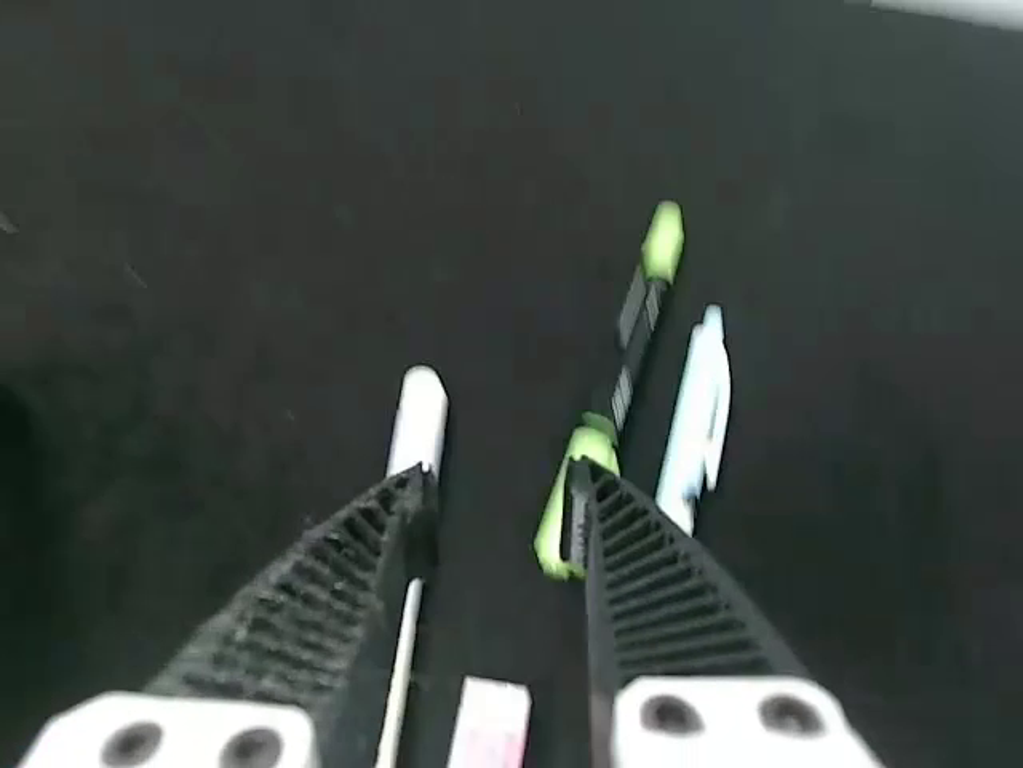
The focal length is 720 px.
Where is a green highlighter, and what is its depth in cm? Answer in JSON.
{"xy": [633, 340], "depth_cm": 24.4}
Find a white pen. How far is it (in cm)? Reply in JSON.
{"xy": [416, 424], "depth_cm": 22.3}
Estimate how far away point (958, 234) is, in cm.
27.5
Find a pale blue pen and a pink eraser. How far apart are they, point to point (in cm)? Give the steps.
Pale blue pen: at (697, 413), depth ≈ 23.0 cm
Pink eraser: at (488, 720), depth ≈ 18.4 cm
Gap across the image ≈ 10.0 cm
Depth gap = 23.0 − 18.4 = 4.6 cm
Total distance = √(gap across the image² + depth gap²) = √(10.0² + 4.6²) = 11.0 cm
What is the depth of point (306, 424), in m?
0.227
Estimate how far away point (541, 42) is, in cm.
30.6
